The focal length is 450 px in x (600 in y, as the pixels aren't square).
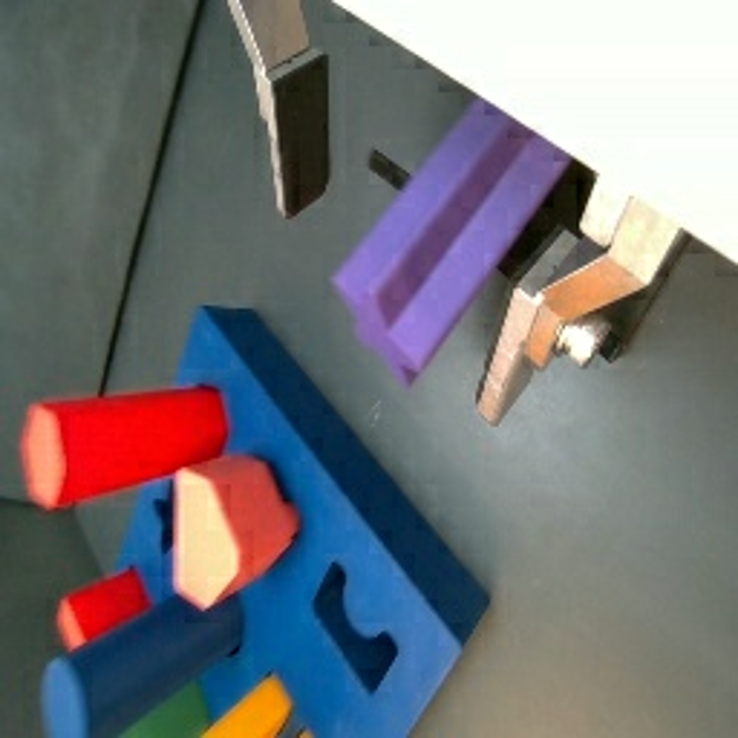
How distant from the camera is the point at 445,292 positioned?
160 millimetres

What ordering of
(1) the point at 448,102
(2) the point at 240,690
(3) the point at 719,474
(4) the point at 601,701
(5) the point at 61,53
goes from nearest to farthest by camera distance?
(3) the point at 719,474, (4) the point at 601,701, (1) the point at 448,102, (2) the point at 240,690, (5) the point at 61,53

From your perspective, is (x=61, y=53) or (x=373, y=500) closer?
(x=373, y=500)

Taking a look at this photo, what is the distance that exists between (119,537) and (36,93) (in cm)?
31.3

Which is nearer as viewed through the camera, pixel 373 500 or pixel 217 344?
pixel 373 500

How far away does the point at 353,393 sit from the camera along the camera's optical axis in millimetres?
305

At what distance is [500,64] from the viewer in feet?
0.243

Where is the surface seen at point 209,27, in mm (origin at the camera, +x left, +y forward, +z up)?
(124, 368, 213)

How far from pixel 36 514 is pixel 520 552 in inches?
19.95

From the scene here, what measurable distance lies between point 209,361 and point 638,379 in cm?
25.4

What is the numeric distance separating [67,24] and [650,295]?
1.411ft

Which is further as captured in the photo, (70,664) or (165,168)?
(165,168)

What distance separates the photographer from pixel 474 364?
26.0cm

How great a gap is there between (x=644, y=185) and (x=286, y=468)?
232mm

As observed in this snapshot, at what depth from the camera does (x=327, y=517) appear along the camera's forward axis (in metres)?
0.256

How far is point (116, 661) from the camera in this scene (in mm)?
230

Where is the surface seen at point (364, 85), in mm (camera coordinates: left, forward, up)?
(-3, 293, 140)

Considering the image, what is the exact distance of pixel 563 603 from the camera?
23.8 cm

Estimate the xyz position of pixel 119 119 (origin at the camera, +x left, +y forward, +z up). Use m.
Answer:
(0.205, 0.381, 0.162)

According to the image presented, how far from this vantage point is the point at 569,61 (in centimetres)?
6.6

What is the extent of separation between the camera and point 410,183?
0.578ft

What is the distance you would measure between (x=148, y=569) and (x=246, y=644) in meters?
0.108

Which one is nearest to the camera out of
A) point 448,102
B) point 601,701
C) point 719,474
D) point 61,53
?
point 719,474
